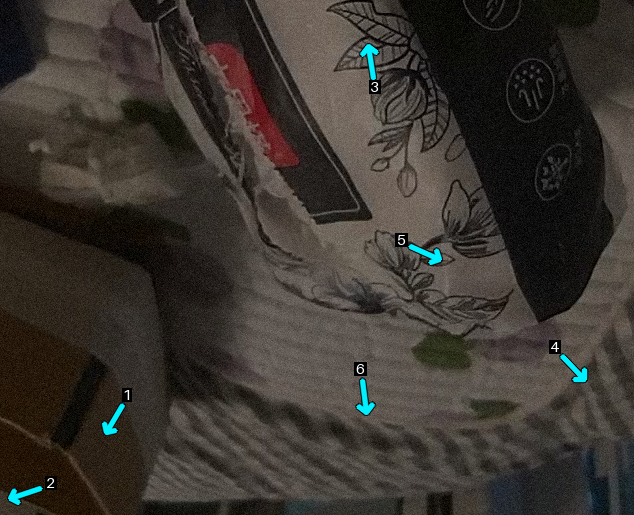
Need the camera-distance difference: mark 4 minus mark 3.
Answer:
Estimated 222 mm.
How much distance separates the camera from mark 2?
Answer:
It's roughly 2190 mm from the lens.
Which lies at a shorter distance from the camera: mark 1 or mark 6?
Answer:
It looks like mark 1 is nearer.
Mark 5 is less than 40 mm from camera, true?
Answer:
no
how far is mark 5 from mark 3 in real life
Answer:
approx 37 mm
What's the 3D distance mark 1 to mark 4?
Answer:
Straight line: 247 mm.
